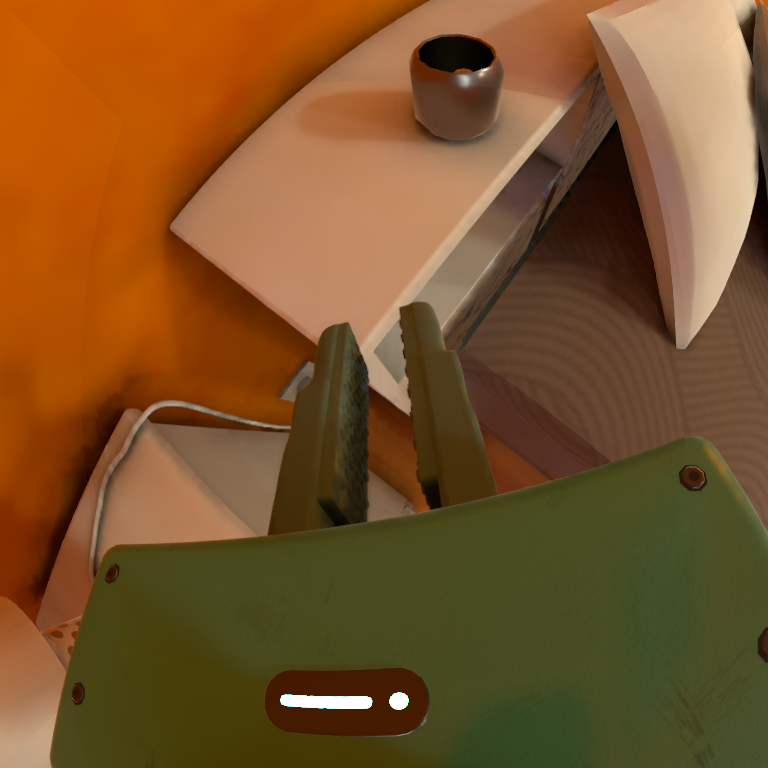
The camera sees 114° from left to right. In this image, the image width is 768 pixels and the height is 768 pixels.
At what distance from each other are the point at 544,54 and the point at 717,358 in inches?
16.55

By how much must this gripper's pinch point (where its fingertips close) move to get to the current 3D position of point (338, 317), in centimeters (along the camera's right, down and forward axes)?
(-2.5, -1.3, 7.2)

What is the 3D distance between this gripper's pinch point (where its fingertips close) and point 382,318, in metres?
0.070

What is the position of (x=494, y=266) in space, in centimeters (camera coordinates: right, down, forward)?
(14.3, -15.2, 47.1)

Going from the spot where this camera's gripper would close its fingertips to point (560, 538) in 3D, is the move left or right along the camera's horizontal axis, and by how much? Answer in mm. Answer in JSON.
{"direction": "right", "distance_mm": 22}

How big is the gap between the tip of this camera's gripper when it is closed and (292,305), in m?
0.097

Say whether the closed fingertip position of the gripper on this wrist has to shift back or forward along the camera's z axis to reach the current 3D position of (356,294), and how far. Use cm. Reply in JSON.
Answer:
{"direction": "forward", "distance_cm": 7.3}

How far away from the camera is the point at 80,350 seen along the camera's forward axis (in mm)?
255

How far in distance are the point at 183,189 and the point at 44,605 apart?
1.660 feet

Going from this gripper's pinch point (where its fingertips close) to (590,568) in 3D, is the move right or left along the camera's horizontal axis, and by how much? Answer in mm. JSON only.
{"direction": "right", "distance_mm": 24}

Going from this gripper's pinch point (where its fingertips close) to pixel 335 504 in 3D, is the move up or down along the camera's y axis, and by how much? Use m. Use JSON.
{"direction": "down", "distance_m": 0.048}

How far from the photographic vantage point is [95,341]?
0.265 metres

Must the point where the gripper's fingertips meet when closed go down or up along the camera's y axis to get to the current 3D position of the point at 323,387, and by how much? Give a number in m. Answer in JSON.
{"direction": "down", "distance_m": 0.026}

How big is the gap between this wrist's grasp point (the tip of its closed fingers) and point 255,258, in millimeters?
132

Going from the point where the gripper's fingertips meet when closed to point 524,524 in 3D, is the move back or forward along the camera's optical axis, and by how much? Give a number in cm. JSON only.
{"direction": "back", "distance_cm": 10.1}

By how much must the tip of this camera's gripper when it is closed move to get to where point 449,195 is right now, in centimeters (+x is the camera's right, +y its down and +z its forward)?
(4.2, -9.3, 7.4)

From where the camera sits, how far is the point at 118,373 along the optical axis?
0.311 m

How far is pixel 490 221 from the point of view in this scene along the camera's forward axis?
16.46 inches

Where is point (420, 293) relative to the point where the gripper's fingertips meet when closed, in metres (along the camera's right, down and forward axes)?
(0.041, -0.075, 0.273)

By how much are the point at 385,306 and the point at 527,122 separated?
6.97 inches
